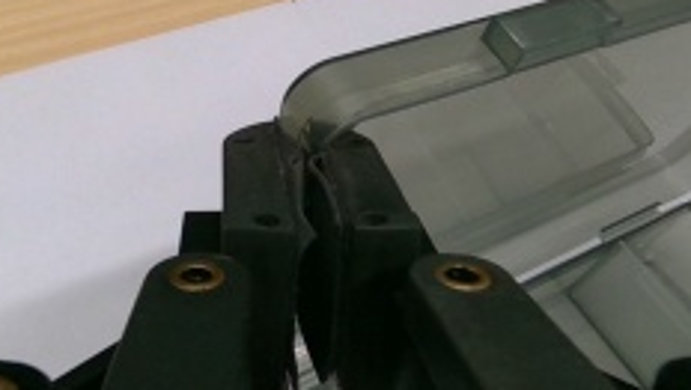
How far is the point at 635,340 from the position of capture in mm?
259

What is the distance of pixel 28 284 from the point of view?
0.785 ft

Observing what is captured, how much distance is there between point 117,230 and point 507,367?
8.93 inches

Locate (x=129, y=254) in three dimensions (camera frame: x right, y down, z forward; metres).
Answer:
(-0.089, 0.025, 0.256)

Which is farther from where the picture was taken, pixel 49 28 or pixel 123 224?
pixel 49 28

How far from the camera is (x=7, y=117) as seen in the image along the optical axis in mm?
282

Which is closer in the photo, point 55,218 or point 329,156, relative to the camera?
point 329,156

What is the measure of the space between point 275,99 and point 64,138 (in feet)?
0.339

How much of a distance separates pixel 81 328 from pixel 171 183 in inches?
2.97

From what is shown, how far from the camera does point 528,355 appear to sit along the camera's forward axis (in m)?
0.064

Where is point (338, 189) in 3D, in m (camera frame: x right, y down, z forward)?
(-0.001, -0.001, 0.089)

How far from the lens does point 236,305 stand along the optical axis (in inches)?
2.72

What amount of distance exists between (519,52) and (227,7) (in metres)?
0.318

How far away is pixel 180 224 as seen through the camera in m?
0.269

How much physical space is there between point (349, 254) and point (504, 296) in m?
0.019

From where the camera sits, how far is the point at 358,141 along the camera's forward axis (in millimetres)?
99

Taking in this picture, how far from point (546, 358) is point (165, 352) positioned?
36 millimetres

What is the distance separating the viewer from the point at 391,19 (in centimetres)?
36.9

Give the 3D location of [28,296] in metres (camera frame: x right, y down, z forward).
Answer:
(-0.123, 0.040, 0.237)

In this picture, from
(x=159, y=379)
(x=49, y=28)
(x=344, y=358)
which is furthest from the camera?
(x=49, y=28)

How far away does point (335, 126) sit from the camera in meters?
0.093

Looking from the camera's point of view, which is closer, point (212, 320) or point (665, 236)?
point (212, 320)

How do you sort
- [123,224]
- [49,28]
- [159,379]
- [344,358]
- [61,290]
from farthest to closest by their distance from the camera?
[49,28] > [123,224] > [61,290] > [344,358] > [159,379]
